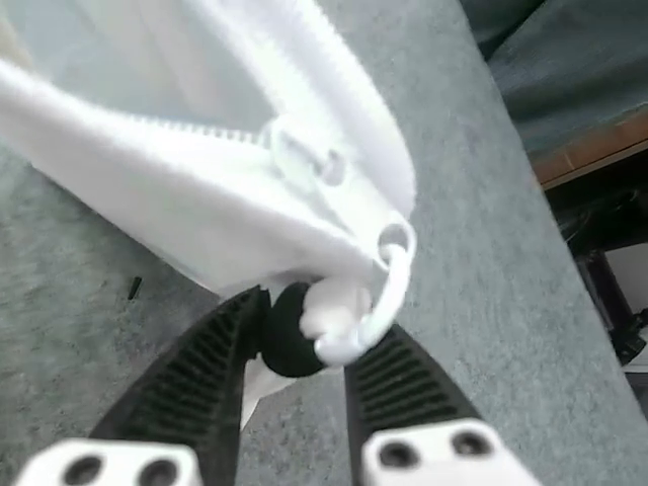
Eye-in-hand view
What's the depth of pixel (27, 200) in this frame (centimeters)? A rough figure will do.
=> 23
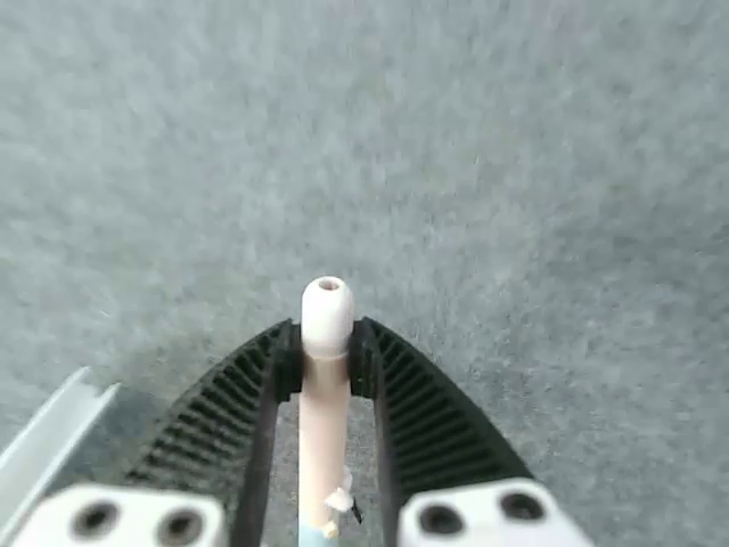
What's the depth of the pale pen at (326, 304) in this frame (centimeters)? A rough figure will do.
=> 13
